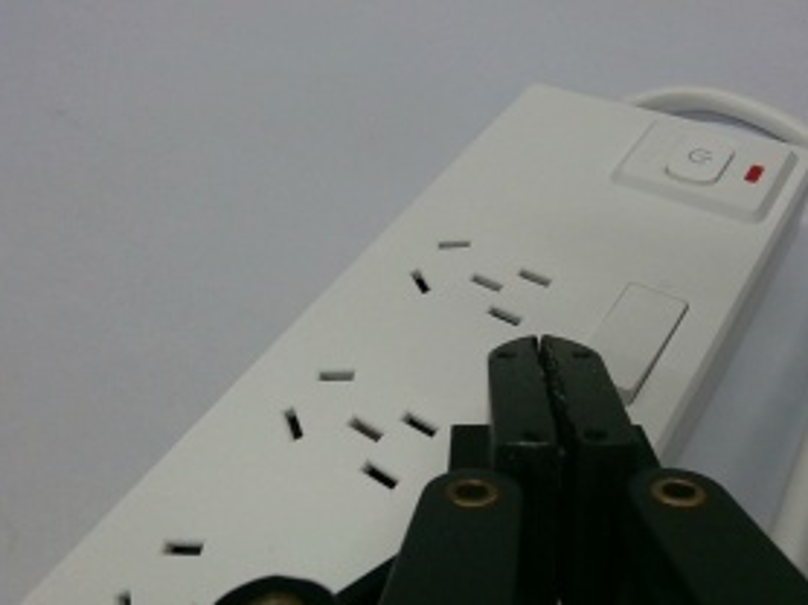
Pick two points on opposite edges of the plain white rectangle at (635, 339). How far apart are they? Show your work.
Actual size ≈ 1.3 cm
Opposite edges: (603, 320), (658, 353)
Size in the image = √((658 − 603)² + (353 − 320)²) = 64 px
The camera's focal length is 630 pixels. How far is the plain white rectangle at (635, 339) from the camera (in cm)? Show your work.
Depth = focal length × actual size / size in the image = 630 × 1.3 / 64 = 12.8 cm
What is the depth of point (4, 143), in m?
0.260
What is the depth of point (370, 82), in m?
0.250
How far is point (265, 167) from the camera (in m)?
0.225
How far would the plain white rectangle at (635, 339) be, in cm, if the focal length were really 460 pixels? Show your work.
Depth = focal length × actual size / size in the image = 460 × 1.3 / 64 = 9.3 cm
